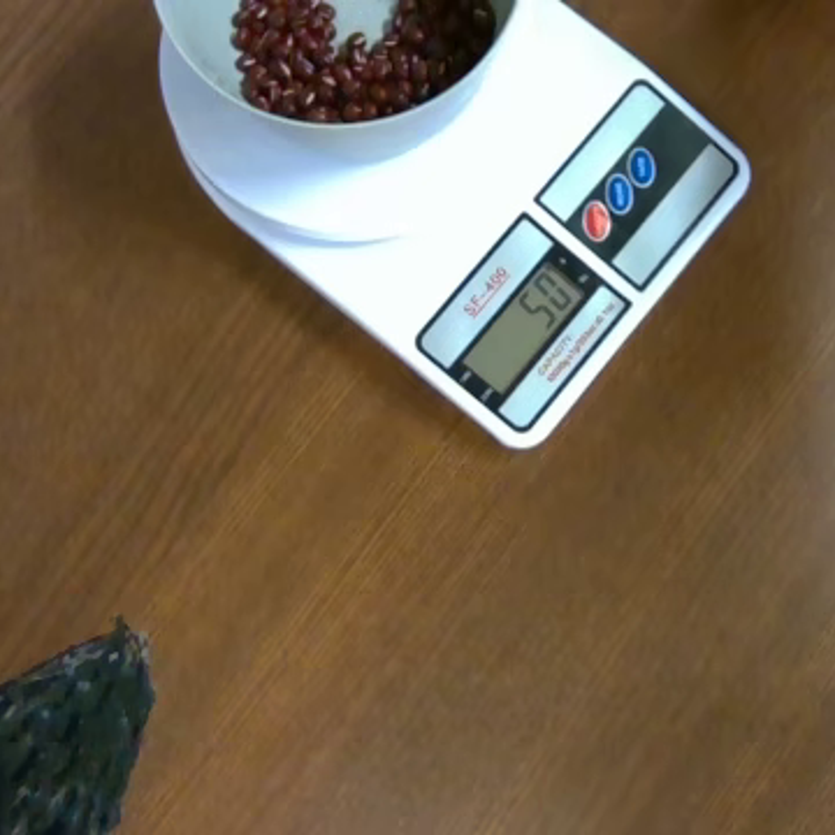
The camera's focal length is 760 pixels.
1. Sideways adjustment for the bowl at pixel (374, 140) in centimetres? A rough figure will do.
The left-right offset of the bowl with respect to the end effector is 4 cm left.
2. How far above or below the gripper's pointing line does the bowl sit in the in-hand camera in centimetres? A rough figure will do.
In end-effector coordinates, the vertical delta from the gripper's pointing axis to the bowl is 5 cm up.
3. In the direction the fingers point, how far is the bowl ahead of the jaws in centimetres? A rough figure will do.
Measured along the approach axis, the fingertips are short of the bowl by 19 cm.
